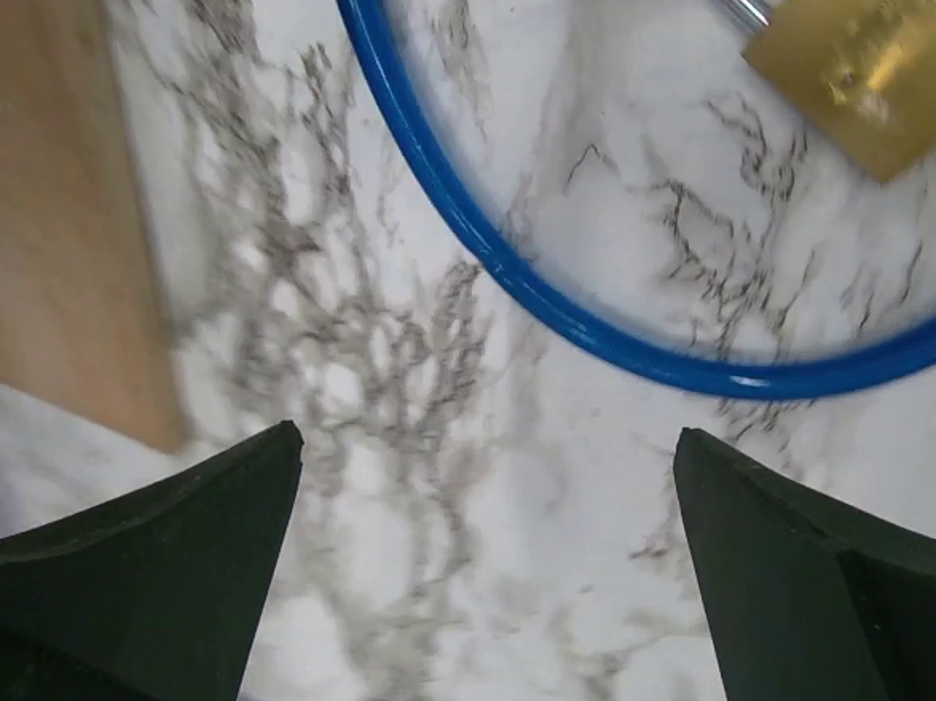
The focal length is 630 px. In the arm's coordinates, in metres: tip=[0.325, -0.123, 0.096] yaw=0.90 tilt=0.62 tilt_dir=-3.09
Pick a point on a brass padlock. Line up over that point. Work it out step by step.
Brass padlock: pixel (887, 61)
Going straight down, the gripper lands at: (591, 339)
Offset right in the picture ≈ 0.070 m
Offset up in the picture ≈ 0.084 m
Picture right, in the arm's axes = (cos(yaw), sin(yaw)) = (cos(0.90), sin(0.90)) = (0.622, 0.783)
Picture up, in the arm's axes = (-sin(yaw), cos(yaw)) = (-0.783, 0.622)
Move = offset right * picture right + offset up * picture up = 0.070 * (0.622, 0.783) + 0.084 * (-0.783, 0.622) = (-0.022, 0.107) m
New position = tip + move = (0.325, -0.123) + (-0.022, 0.107) = (0.303, -0.016) m
Length of the move = sqrt((-0.022)^2 + 0.107^2) = 0.109 m
Already lined up (within 0.02 m)? 0.109 >= 0.02, so no
